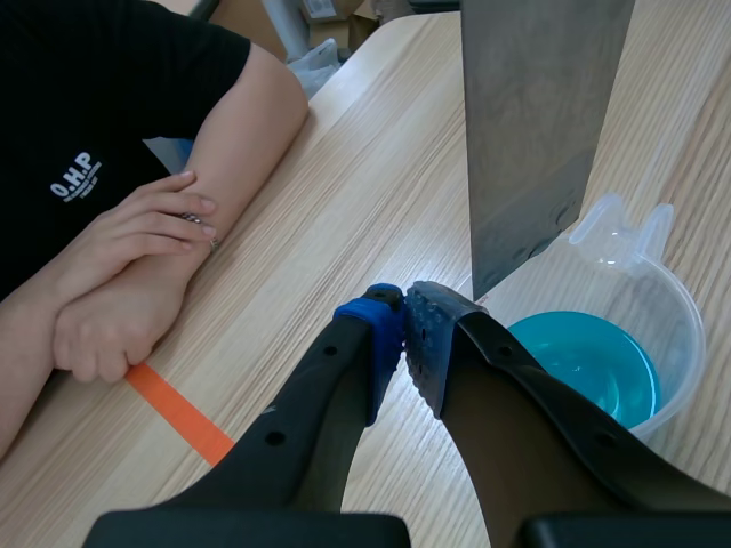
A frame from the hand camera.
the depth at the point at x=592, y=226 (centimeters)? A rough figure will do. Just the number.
19
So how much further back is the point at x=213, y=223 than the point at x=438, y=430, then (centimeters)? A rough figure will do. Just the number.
16
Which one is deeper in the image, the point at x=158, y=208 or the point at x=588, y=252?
point at x=158, y=208
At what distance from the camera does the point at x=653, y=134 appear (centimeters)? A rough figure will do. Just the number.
32
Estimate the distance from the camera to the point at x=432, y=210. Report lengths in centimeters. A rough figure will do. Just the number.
36
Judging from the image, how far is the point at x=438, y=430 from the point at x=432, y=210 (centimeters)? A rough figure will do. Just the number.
18
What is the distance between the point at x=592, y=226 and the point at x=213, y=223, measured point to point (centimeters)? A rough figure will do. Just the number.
33
